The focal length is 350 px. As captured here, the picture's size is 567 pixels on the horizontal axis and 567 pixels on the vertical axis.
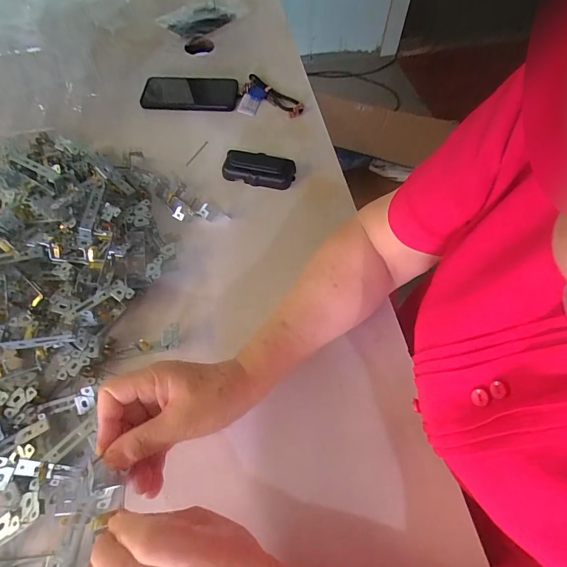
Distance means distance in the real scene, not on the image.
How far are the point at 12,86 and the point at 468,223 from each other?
67.7 cm

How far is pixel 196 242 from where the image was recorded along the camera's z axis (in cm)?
47.5

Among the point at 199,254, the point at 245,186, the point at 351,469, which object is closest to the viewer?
the point at 351,469

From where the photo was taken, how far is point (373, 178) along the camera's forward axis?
1104 mm

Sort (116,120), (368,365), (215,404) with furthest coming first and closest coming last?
1. (116,120)
2. (368,365)
3. (215,404)

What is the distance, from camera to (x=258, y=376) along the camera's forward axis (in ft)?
1.025

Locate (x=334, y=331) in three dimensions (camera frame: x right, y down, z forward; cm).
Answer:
(5.5, 5.1, 37.2)

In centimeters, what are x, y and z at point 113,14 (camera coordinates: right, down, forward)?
(-30.3, -48.0, 61.8)

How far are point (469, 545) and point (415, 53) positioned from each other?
2.494 m

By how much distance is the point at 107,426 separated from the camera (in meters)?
0.279

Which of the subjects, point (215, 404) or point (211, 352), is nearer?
point (215, 404)

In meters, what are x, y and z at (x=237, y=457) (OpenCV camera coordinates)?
(-0.047, 0.177, 0.354)

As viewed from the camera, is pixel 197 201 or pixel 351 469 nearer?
pixel 351 469

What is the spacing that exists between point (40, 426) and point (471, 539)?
42.3 centimetres

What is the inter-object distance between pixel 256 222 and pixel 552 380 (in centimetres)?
38.3

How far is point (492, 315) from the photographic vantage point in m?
0.238

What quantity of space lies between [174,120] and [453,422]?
2.033 ft

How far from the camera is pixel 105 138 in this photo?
61.2 cm

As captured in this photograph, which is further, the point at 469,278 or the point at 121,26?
the point at 121,26

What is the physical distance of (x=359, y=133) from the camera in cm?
128.0

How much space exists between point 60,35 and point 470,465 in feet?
2.368

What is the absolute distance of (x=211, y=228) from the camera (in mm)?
489

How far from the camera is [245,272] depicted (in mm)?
459
